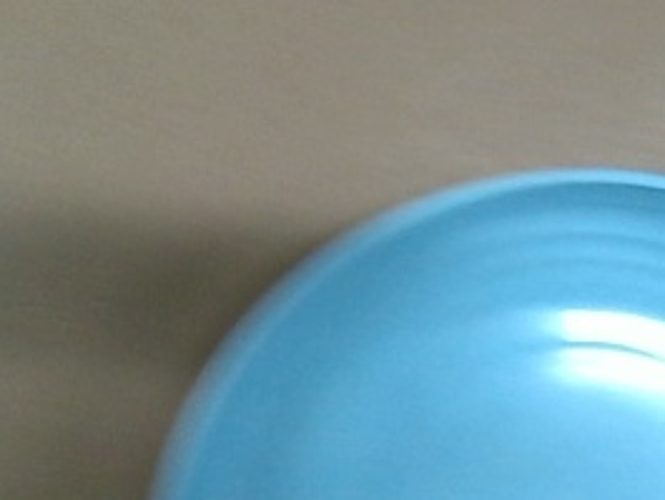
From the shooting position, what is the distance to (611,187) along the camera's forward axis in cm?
21.1

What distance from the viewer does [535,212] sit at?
8.54 inches

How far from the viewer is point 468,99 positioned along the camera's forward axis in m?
0.237

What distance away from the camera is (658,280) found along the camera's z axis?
0.220 metres

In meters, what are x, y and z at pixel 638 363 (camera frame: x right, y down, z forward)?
(0.073, 0.027, 0.226)

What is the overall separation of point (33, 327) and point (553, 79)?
139 millimetres

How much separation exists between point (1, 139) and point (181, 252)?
49mm

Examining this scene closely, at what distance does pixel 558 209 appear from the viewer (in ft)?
0.710

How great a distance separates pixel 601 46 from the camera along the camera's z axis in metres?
0.233

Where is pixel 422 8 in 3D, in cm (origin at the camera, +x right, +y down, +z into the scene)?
(2.2, -5.7, 23.9)

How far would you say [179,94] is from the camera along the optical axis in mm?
247

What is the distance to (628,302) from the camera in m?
0.223

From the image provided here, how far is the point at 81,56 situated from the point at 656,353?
153 mm

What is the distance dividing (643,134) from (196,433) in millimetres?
126

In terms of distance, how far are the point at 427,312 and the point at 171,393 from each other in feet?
0.220

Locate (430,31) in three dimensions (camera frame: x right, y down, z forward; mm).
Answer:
(24, -51, 239)

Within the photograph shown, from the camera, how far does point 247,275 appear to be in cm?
24.5

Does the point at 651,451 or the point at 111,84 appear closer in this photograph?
the point at 651,451

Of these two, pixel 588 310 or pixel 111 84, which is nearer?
pixel 588 310

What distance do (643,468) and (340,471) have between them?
74 mm
